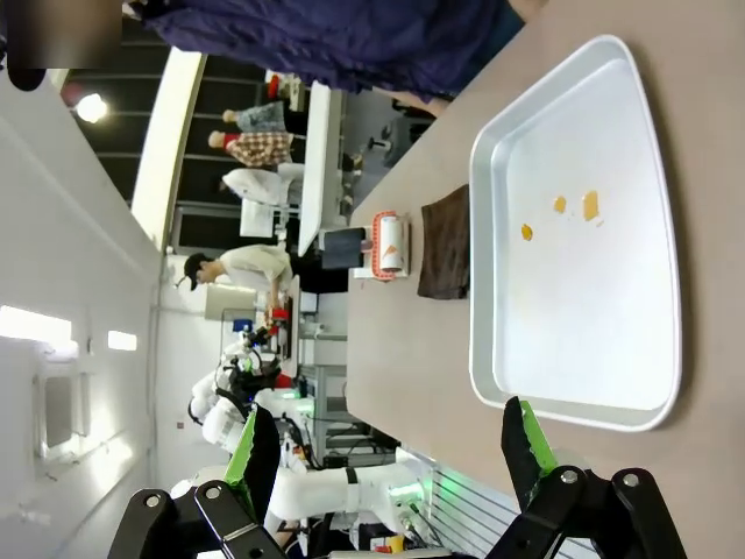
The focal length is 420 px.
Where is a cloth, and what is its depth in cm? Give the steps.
Position in the image: (446, 261)
Edges: (444, 198), (444, 298)
Apparent size = 298 − 198 = 100 px
Real size ≈ 16.7 cm
Depth = focal length × real size / apparent size = 420 × 16.7 / 100 = 70.1 cm
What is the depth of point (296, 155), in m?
5.10
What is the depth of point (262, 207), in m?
5.47
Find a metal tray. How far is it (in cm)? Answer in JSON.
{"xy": [575, 294], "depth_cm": 38.9}
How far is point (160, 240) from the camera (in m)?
5.50
